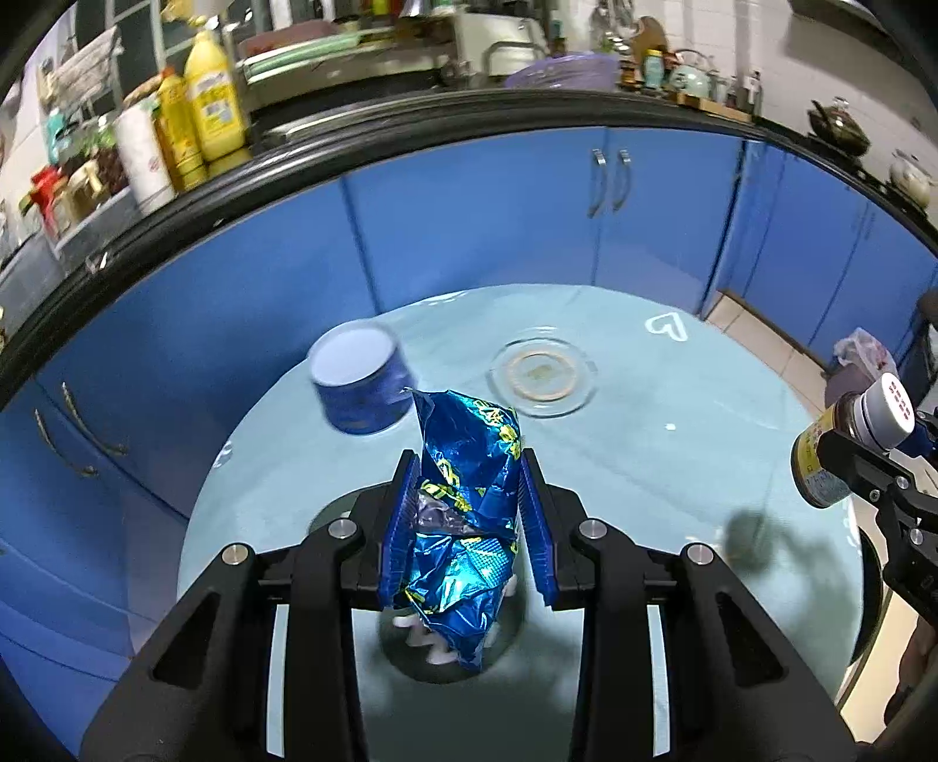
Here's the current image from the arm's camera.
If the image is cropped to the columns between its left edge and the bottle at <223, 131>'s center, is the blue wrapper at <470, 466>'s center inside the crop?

no

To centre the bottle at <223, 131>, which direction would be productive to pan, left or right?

left

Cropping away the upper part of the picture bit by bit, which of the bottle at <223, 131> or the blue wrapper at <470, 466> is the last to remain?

the blue wrapper

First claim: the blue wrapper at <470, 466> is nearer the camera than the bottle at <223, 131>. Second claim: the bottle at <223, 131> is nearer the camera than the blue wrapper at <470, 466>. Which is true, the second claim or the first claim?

the first claim

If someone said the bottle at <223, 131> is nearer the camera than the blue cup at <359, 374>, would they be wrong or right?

wrong

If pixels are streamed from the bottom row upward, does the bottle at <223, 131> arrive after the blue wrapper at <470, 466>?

yes

